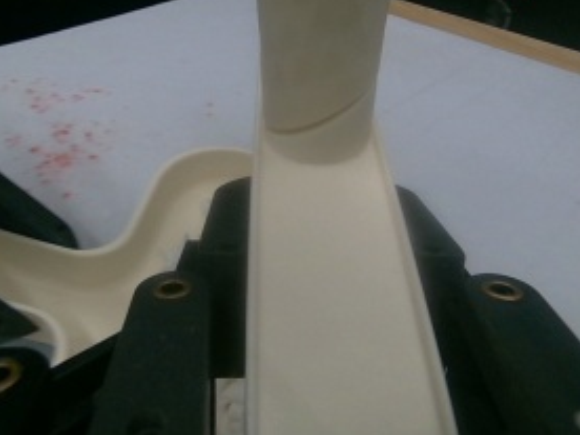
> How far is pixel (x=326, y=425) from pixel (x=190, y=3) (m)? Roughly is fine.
The segment joining pixel (x=326, y=425) and pixel (x=190, y=3) has a length of 0.45 m.
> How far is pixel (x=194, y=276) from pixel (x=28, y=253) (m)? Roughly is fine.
The segment joining pixel (x=194, y=276) and pixel (x=28, y=253) has a length of 0.10 m.
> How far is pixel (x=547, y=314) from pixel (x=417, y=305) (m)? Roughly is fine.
The segment joining pixel (x=547, y=314) and pixel (x=417, y=305) has a length of 0.02 m.
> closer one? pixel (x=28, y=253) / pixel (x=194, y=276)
Between pixel (x=28, y=253) and pixel (x=194, y=276), the one more in the foreground is pixel (x=194, y=276).
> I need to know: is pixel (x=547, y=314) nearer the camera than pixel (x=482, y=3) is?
Yes.
